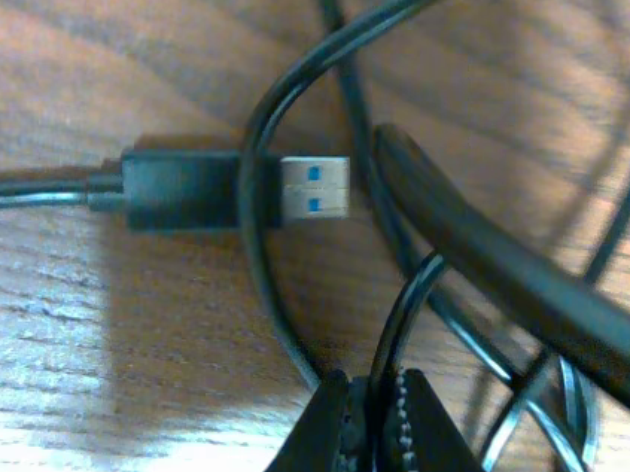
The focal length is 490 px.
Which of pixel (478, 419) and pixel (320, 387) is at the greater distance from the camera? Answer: Pixel (478, 419).
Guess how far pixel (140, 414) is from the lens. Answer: 100 millimetres or so.
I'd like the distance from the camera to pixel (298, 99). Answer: It's about 96 millimetres away.
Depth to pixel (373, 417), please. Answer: It's 88 millimetres away.
